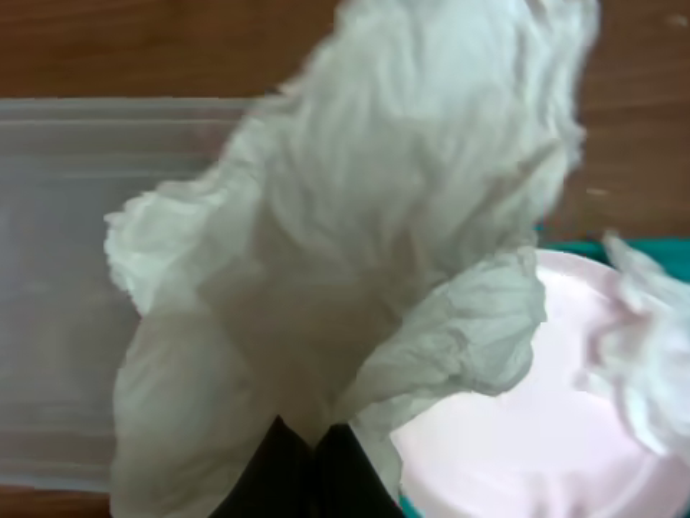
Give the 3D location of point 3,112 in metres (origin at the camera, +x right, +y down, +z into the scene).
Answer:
(-0.177, -0.076, 0.228)

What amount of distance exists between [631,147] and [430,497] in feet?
0.847

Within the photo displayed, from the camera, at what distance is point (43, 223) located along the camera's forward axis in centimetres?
31.9

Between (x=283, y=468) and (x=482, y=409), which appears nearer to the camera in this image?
(x=283, y=468)

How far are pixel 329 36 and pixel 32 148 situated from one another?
21.3 cm

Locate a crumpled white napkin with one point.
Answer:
(354, 215)

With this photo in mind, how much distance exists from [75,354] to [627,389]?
0.353 meters

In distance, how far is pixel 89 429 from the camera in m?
0.305

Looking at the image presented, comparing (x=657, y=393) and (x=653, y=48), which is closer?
(x=657, y=393)

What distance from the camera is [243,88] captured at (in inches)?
12.92

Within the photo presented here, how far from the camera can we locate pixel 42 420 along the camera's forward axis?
0.305m

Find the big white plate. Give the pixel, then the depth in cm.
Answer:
[526,432], 29.6 cm

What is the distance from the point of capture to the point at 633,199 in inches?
12.37

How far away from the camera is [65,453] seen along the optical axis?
30.5 cm

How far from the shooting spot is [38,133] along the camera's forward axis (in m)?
0.252

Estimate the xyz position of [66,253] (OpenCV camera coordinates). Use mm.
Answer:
(-198, -4, 318)

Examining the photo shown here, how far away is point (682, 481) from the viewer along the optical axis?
276 millimetres

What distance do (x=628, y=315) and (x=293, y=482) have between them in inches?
11.16

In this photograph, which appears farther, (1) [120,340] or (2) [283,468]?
(1) [120,340]
